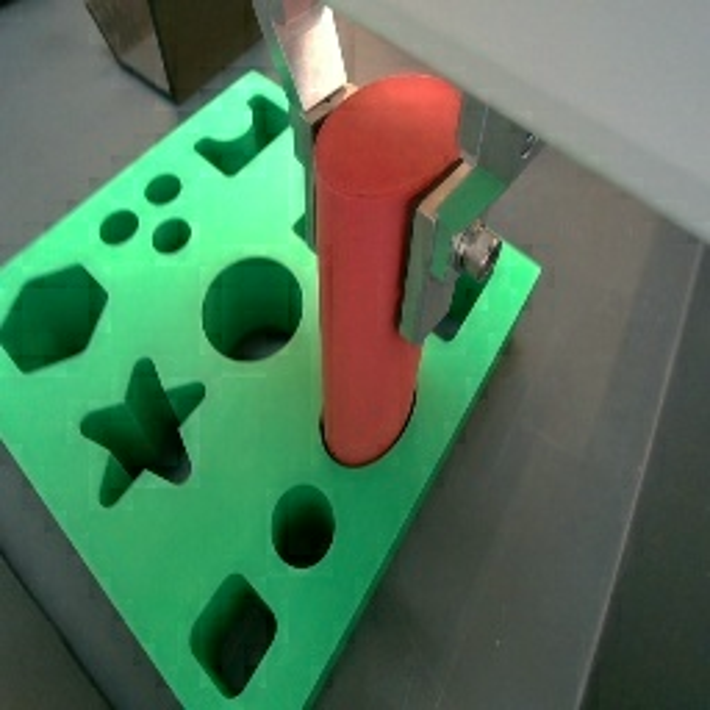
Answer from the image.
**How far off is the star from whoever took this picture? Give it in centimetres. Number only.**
22.0

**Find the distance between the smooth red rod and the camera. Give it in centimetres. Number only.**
13.2

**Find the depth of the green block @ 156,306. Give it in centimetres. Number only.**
22.8

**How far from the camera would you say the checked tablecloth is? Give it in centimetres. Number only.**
Can't see any checked tablecloth

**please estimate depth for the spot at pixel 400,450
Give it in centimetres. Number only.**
19.9

